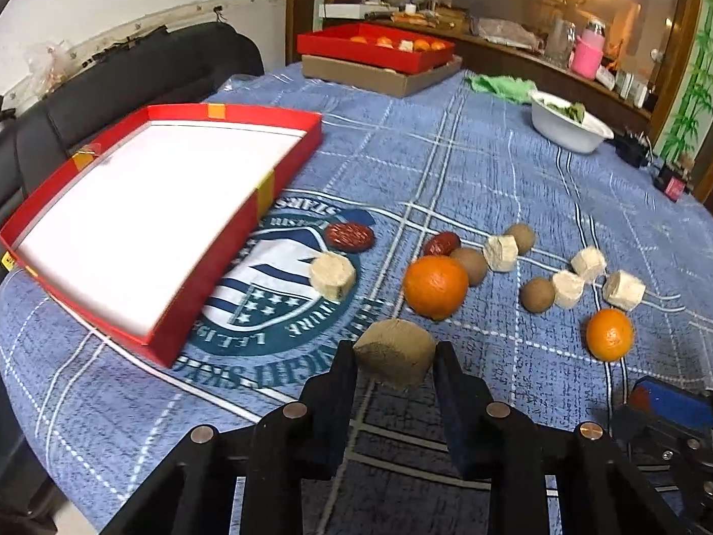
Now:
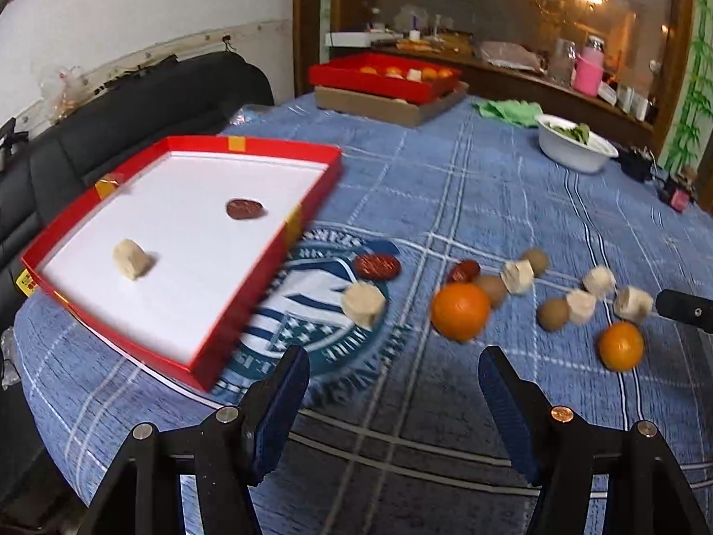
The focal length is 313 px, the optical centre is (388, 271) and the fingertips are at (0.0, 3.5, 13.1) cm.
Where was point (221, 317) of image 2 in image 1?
[183, 289]
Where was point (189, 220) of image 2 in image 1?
[162, 190]
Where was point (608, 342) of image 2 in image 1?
[596, 328]
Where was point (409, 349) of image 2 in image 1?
[378, 326]
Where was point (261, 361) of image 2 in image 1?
[223, 335]
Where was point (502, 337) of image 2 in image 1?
[481, 317]
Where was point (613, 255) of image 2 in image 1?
[604, 238]
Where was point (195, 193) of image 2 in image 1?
[171, 162]
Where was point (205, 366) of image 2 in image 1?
[166, 340]
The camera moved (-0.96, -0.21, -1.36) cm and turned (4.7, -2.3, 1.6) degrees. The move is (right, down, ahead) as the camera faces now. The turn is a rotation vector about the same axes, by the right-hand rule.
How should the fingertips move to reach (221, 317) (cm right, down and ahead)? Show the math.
Match in image 1: (183, 289)
Lens distortion: too large to triangulate
Estimated depth ≈ 14.7 cm
Right of the camera ≈ -8.8 cm
Down from the camera ≈ 2.4 cm
Offset = (right, down, depth) − fingertips = (-8.8, 2.4, 14.7) − (0.0, 3.5, 13.1) = (-8.8, -1.1, 1.6) cm
Between the fingers? no
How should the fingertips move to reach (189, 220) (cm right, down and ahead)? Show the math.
Match in image 1: (162, 190)
Lens distortion: too large to triangulate
Estimated depth ≈ 23.7 cm
Right of the camera ≈ -17.8 cm
Down from the camera ≈ -4.6 cm
Offset = (right, down, depth) − fingertips = (-17.8, -4.6, 23.7) − (0.0, 3.5, 13.1) = (-17.8, -8.1, 10.6) cm
Between the fingers? no
